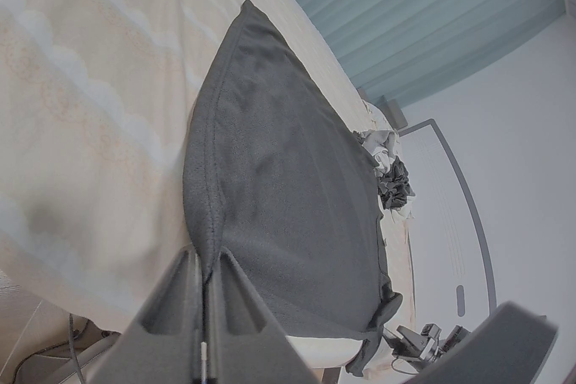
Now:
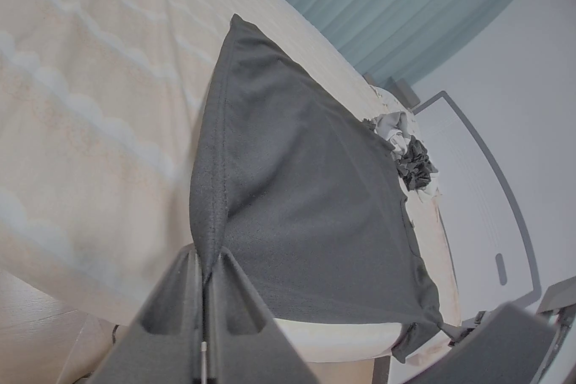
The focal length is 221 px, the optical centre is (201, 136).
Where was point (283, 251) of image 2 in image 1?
[267, 257]
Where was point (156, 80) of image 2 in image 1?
[155, 48]
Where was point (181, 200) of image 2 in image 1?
[165, 187]
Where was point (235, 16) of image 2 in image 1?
[247, 1]
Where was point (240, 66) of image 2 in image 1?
[245, 53]
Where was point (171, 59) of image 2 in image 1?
[175, 29]
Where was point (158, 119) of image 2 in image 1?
[151, 91]
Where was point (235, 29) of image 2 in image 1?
[245, 14]
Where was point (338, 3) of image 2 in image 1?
[345, 14]
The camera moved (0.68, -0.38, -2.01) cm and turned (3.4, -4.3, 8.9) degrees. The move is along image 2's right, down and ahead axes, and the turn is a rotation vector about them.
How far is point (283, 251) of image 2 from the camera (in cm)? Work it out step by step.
Same point in image 1: (267, 257)
Lens distortion: too large to triangulate
Depth ≈ 14.6 cm
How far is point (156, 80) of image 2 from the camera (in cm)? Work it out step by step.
Same point in image 1: (155, 48)
Lens distortion: small
Corrected for the turn = (155, 48) rotated by (-3.4, 4.3, -8.9) degrees = (161, 71)
Parallax in y = 71 - 80 = -9 px, too small to triangulate
Depth ≈ 18.3 cm
